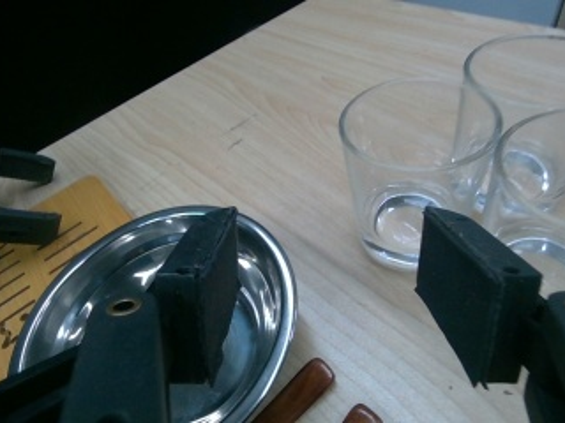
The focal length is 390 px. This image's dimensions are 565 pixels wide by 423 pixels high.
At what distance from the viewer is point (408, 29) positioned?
41.2 cm

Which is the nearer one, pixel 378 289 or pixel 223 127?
pixel 378 289

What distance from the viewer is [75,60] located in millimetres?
900

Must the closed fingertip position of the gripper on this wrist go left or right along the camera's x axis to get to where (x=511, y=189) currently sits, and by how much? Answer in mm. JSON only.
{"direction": "right", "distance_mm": 72}

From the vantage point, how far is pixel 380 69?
36.8 cm

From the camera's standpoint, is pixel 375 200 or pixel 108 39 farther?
pixel 108 39

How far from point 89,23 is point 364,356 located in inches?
38.82

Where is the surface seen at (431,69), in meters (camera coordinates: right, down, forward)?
(0.140, -0.133, 0.353)

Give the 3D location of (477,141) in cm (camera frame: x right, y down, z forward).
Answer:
(9.7, -3.5, 18.7)

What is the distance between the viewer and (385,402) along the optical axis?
176 mm

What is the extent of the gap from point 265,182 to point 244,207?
0.027 meters

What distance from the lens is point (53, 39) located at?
0.852 metres

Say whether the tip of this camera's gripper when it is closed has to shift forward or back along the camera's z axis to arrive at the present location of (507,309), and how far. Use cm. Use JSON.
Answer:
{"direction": "back", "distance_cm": 4.3}

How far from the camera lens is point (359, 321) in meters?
0.205

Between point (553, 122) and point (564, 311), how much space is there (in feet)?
0.456

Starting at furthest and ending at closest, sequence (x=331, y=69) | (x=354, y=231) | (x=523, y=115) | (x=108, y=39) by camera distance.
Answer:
(x=108, y=39)
(x=331, y=69)
(x=354, y=231)
(x=523, y=115)

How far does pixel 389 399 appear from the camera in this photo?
0.177 m

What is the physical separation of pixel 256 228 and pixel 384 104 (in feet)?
0.311

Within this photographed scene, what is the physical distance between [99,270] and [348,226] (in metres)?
0.151

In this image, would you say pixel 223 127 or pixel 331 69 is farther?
pixel 331 69

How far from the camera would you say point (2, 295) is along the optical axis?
0.854 feet

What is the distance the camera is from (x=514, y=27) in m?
0.373

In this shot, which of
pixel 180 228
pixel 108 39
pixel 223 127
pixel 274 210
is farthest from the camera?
pixel 108 39

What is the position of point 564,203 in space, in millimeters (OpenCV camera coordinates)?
(172, -5, 226)

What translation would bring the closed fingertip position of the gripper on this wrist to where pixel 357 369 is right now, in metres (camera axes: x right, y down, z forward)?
(0.024, 0.072, 0.077)

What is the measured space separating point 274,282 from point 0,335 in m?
0.181

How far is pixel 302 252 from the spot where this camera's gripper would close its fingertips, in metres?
0.132
